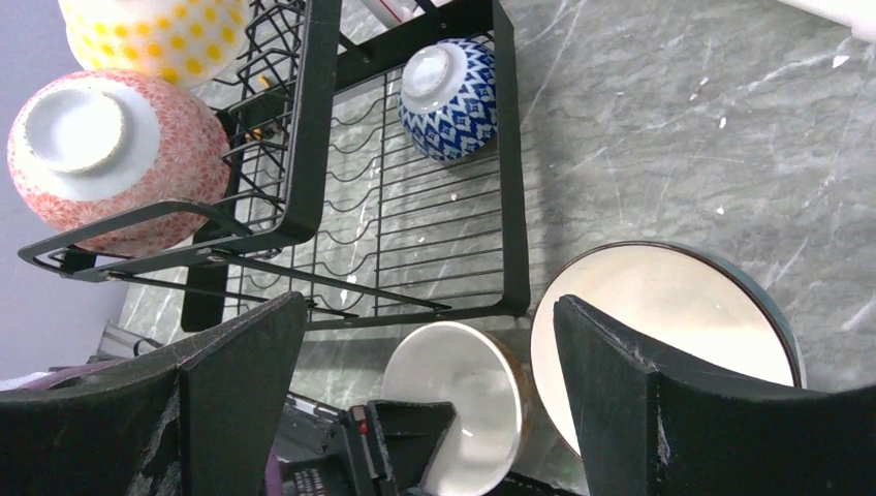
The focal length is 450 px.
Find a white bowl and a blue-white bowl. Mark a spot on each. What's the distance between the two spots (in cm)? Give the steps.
White bowl: at (451, 366), depth ≈ 35.4 cm
Blue-white bowl: at (448, 74), depth ≈ 37.4 cm
Gap in the image plane ≈ 23.8 cm
Depth gap = 37.4 - 35.4 = 2.0 cm
Straight-line distance = √(gap in the image plane² + depth gap²) = √(23.8² + 2.0²) = 23.9 cm
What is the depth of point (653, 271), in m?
0.21
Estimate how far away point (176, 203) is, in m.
0.17
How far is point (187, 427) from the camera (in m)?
0.08
